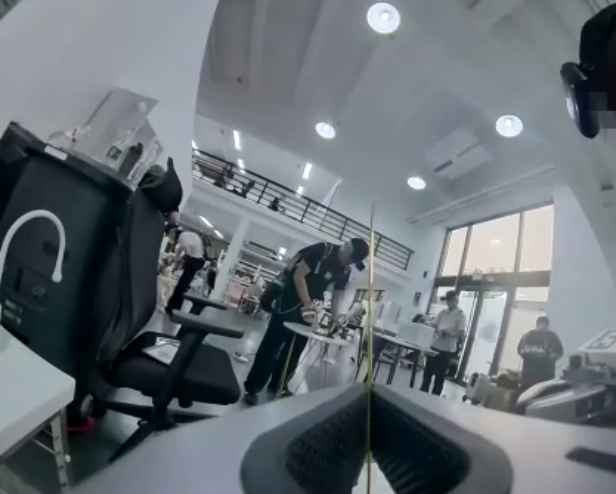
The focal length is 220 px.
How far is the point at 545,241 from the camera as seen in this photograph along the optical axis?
9.447 ft

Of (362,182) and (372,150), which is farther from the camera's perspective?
(362,182)

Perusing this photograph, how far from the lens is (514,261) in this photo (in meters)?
3.485

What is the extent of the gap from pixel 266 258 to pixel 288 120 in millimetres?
3893

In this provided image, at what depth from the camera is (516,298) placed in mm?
3173

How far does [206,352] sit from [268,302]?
933 millimetres

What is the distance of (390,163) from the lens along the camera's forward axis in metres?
5.717

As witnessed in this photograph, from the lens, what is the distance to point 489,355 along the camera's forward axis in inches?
125.25

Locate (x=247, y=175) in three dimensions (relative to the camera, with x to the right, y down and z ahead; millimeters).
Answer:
(-1817, -2115, 6734)

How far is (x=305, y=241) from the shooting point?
6149 mm

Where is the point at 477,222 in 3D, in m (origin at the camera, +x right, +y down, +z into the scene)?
(4.579, -0.829, 5.014)

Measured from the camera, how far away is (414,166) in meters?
5.408

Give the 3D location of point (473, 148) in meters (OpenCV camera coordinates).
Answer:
(3.485, -2.349, 3.939)

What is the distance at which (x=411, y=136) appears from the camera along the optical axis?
485.6 centimetres

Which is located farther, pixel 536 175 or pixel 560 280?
pixel 536 175

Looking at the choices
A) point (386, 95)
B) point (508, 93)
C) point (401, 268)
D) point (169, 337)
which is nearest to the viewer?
point (169, 337)

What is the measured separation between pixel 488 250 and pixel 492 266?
508mm

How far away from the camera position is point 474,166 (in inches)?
166.83

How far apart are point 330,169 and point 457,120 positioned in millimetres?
3804

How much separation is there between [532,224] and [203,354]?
19.359 ft

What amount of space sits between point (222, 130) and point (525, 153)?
325.99 inches

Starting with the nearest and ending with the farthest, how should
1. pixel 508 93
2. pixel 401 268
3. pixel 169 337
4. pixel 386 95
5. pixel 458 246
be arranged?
pixel 169 337 < pixel 508 93 < pixel 386 95 < pixel 458 246 < pixel 401 268

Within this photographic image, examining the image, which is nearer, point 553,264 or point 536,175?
point 553,264
